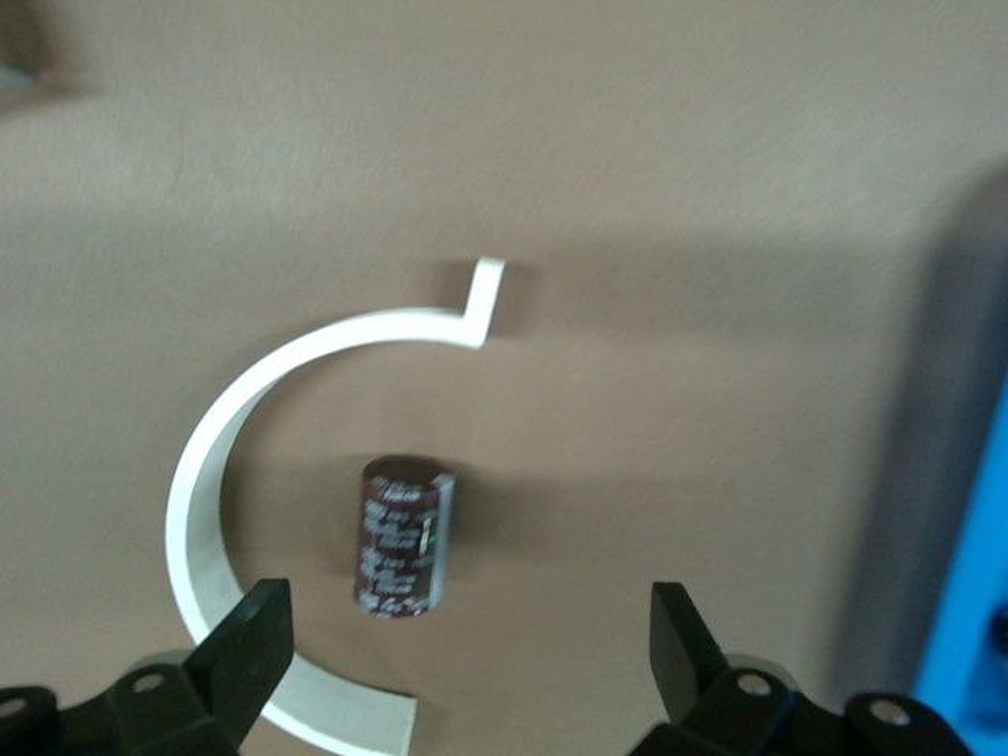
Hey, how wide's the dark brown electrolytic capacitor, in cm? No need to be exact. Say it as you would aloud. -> three centimetres
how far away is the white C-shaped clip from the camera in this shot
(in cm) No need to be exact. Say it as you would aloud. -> nineteen centimetres
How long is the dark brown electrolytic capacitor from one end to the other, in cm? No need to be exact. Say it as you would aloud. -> five centimetres
